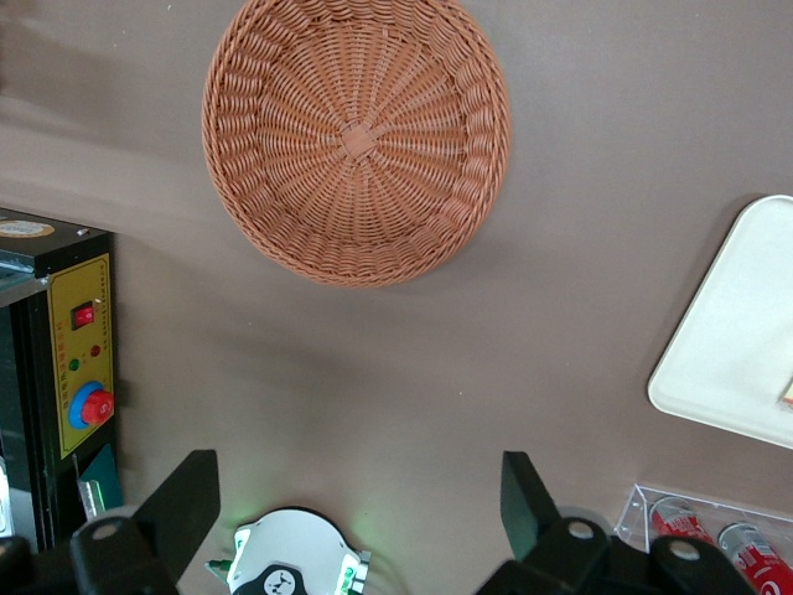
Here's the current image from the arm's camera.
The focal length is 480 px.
For the fingertips to be even with the basket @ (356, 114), the arm must advance 35.8 centimetres.
The sideways correction needed to align the end effector with the basket is 3.0 centimetres left.
